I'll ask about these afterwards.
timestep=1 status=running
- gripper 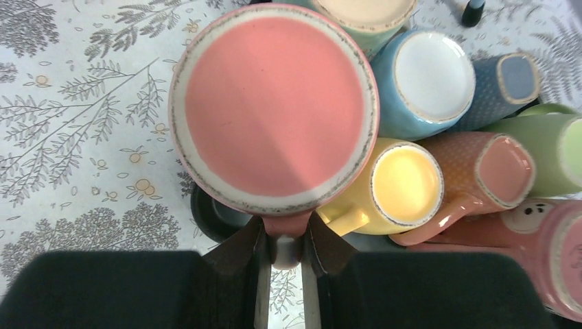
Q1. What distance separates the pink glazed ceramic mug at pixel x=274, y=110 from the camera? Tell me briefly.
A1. Looks like 8.1 cm.

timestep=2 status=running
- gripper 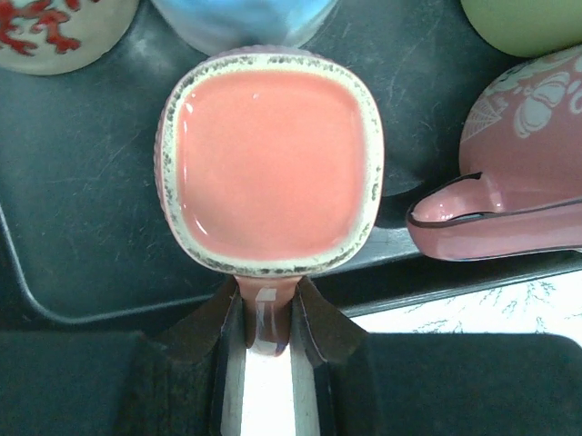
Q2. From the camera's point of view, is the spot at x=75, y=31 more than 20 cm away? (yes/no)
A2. no

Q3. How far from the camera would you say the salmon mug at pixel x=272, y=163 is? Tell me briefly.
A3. Estimated at 8.9 cm.

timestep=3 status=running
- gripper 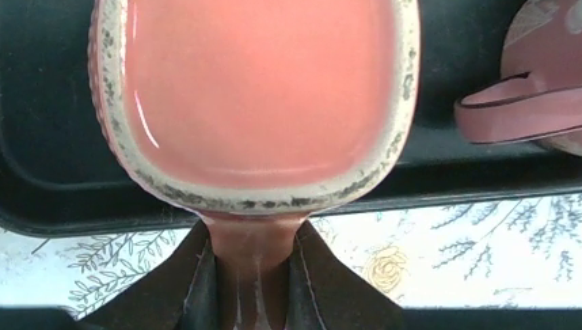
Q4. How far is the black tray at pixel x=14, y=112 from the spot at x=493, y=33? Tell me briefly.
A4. ~21.6 cm

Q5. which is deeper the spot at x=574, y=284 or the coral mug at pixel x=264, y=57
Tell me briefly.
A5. The spot at x=574, y=284 is deeper.

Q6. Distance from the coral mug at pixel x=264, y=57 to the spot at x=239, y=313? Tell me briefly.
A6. Just about 5.8 cm.

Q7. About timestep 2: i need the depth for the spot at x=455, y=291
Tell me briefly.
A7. 18.6 cm from the camera.

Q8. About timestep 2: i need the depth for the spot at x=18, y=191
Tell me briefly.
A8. Close to 17.8 cm.

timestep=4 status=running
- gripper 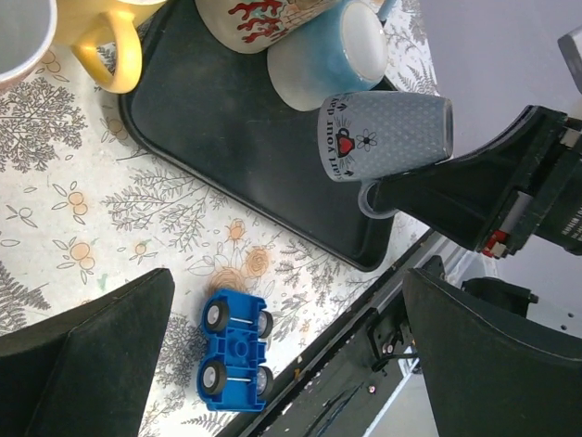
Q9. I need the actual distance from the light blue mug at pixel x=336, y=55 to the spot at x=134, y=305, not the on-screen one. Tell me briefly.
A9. Best guess: 29.1 cm.

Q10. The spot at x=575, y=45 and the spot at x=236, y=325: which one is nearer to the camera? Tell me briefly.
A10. The spot at x=575, y=45, I think.

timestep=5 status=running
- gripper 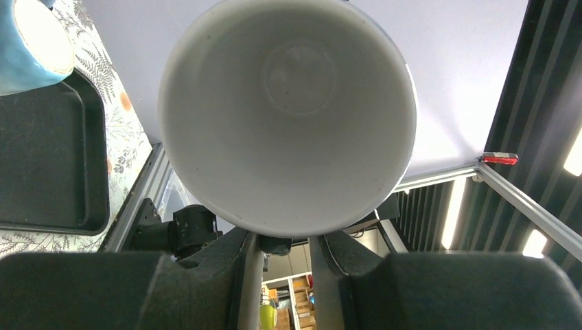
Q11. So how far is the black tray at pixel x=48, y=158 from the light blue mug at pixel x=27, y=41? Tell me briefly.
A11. roughly 16.9 cm

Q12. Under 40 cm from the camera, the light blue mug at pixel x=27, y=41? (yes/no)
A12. yes

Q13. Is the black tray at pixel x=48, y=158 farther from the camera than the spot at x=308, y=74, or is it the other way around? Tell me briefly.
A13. I think the black tray at pixel x=48, y=158.

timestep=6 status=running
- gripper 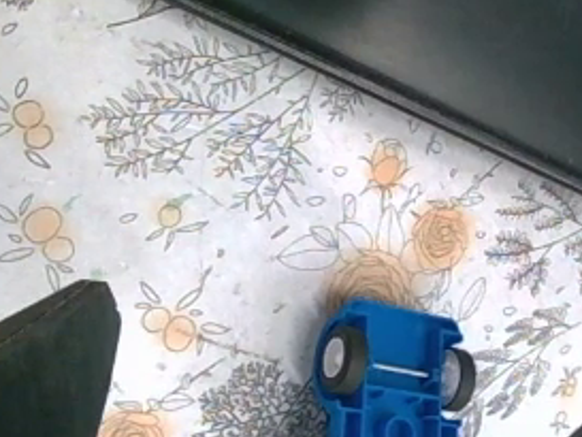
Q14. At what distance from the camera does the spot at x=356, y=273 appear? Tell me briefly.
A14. 36.4 cm, roughly.

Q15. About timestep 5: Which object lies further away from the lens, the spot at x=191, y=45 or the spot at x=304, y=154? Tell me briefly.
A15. The spot at x=304, y=154, by depth.

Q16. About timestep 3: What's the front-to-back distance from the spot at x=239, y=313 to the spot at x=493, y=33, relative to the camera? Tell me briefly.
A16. By about 15.9 cm.

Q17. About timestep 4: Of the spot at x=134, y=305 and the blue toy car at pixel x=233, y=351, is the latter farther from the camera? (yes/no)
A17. yes

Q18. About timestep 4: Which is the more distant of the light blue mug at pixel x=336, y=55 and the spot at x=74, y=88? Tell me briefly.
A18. That would be the light blue mug at pixel x=336, y=55.

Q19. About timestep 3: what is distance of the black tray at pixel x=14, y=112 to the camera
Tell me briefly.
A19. The black tray at pixel x=14, y=112 sits about 22.1 cm away.

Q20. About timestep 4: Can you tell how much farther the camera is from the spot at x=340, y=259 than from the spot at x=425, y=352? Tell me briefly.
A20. Estimated 31.3 cm.

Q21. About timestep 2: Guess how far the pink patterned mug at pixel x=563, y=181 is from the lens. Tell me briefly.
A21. Approximately 13.3 cm.

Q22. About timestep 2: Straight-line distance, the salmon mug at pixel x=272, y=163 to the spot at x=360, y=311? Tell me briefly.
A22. Straight line: 11.4 cm.

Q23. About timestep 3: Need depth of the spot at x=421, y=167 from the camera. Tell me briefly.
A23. I'd estimate 27.2 cm.

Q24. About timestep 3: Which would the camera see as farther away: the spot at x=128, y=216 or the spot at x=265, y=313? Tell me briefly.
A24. Probably the spot at x=128, y=216.

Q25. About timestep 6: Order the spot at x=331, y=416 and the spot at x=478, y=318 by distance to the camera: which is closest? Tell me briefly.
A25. The spot at x=331, y=416 is nearer the lens.

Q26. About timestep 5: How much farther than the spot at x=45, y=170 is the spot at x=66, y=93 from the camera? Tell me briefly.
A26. The spot at x=66, y=93 sits 6.6 cm further back.

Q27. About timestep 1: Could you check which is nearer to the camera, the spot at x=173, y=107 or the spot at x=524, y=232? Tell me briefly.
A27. Looks like the spot at x=173, y=107.

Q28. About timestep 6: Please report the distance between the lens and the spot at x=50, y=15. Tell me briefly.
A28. It's 31.5 cm away.

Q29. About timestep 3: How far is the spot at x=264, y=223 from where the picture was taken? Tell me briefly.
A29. 10.4 cm, roughly.

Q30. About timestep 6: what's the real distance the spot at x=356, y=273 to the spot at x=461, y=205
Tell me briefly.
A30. Looks like 5.7 cm.

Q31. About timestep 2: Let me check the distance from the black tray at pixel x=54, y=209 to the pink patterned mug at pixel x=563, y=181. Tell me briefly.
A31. Just about 21.0 cm.

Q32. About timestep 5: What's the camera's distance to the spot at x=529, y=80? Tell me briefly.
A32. Roughly 213.0 cm from the viewpoint.

